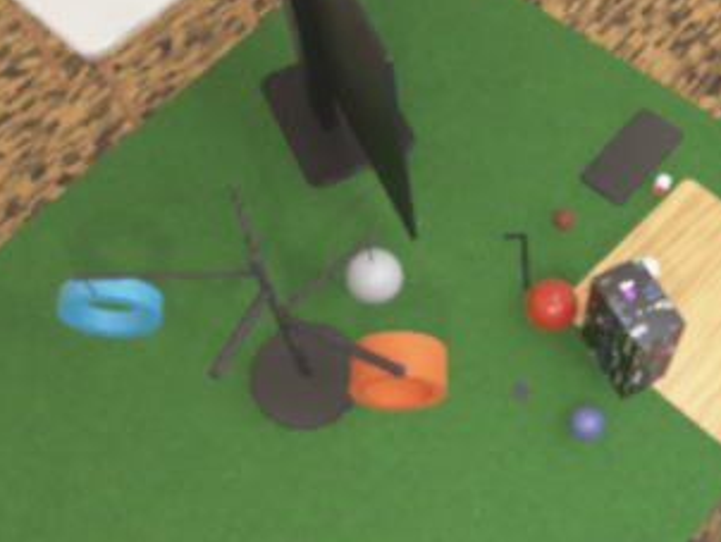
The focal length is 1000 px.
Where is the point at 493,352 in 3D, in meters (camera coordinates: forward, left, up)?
(1.284, -0.172, -0.105)

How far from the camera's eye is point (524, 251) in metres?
1.339

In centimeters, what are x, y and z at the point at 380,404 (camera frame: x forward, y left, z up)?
(110.8, -2.3, -14.9)

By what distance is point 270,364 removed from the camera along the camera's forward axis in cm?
130.0

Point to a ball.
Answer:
(373, 275)

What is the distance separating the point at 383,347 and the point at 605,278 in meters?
0.281

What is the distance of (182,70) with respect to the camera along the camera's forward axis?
276.3cm

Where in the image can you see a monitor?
[316, 25]

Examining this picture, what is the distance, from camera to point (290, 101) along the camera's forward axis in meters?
1.499

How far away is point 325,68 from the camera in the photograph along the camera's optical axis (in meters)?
1.356

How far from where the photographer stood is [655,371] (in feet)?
3.904

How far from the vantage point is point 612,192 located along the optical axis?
1.366 m

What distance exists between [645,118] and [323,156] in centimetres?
46.7

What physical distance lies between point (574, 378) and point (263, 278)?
17.51 inches

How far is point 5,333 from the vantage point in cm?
138.3
